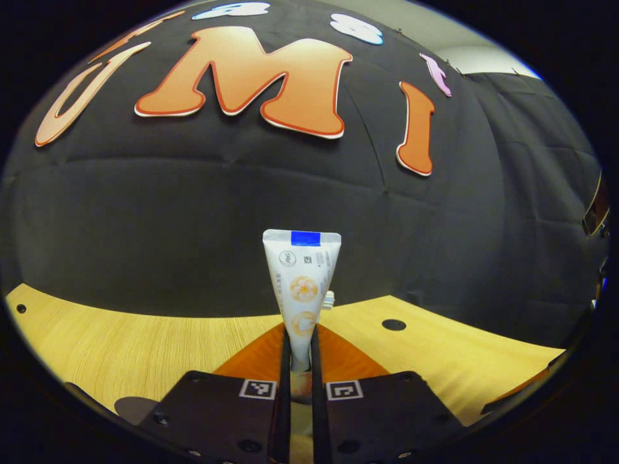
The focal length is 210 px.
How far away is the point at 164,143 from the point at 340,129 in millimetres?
283

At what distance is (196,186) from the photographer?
0.844 ft

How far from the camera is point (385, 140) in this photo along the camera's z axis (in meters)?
0.37

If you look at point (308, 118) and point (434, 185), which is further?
point (434, 185)

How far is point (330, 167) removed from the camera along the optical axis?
33.5cm

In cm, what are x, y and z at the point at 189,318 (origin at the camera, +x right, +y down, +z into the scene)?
(-22.9, 18.9, 31.7)

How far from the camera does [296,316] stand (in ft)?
0.33

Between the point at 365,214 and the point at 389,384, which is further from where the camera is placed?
the point at 365,214

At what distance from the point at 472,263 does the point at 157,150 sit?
37.49 inches

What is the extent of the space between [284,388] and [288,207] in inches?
11.32

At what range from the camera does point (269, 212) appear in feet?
1.02

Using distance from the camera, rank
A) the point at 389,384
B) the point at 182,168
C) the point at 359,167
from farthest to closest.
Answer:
the point at 359,167 → the point at 182,168 → the point at 389,384

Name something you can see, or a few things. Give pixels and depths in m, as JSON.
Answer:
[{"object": "toothpaste", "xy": [303, 284], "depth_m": 0.096}]

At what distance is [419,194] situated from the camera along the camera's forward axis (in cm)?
43.9

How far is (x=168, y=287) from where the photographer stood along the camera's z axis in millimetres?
272

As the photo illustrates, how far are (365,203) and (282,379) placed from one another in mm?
359

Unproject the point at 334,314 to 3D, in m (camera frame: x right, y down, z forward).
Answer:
(0.056, 0.200, 0.410)

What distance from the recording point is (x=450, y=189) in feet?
1.60
